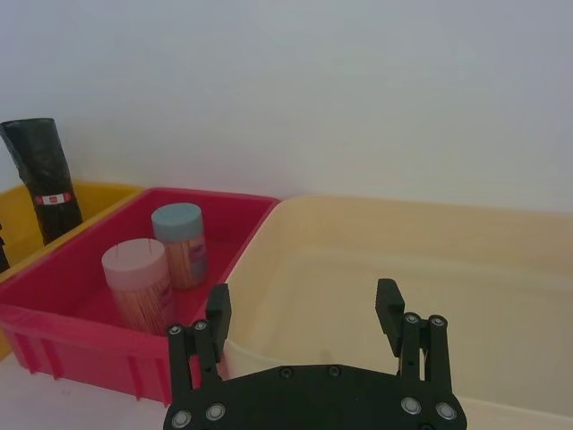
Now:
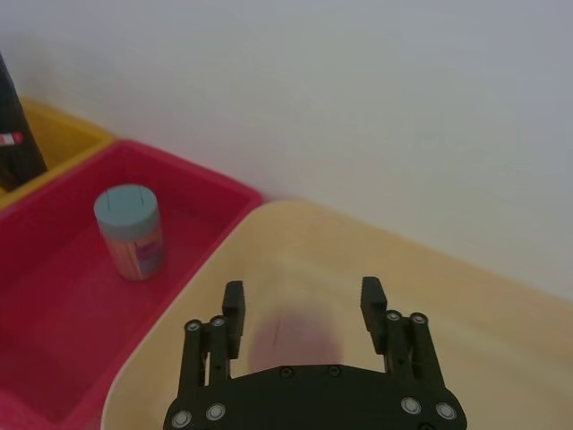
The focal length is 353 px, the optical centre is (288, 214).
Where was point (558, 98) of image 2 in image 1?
[463, 62]
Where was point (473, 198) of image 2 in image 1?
[437, 150]
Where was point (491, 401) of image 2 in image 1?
[511, 308]
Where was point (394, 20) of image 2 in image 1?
[350, 40]
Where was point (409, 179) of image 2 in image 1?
[388, 151]
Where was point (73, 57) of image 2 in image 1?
[108, 130]
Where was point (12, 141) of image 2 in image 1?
[62, 200]
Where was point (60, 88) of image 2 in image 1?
[93, 160]
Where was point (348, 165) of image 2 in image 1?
[341, 154]
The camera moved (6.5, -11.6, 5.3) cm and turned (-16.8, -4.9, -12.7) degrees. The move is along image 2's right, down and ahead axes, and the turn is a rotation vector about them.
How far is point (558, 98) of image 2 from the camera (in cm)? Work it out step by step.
Same point in image 1: (463, 62)
Lens distortion: small
Corrected for the turn = (463, 62) rotated by (16.8, 4.9, 12.7) degrees = (590, -35)
Parallax in y = -35 - 98 = -133 px
Pixels from centre = -35 - 214 = -249 px
Depth = (focal length * move down - pixels from centre * move ahead) / parallax = (353 * (-11.6) - (-249) * 5.3) / (-133) = (-4094.8 - (-1319.7)) / (-133) = -2775.1 / (-133) = 20.9 cm
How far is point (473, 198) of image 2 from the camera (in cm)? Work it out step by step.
Same point in image 1: (437, 150)
Lens distortion: small
Corrected for the turn = (437, 150) rotated by (16.8, 4.9, 12.7) degrees = (514, 74)
Parallax in y = 74 - 198 = -124 px
Pixels from centre = 74 - 214 = -140 px
Depth = (focal length * move down - pixels from centre * move ahead) / parallax = (353 * (-11.6) - (-140) * 5.3) / (-124) = (-4094.8 - (-742)) / (-124) = -3352.8 / (-124) = 27.0 cm
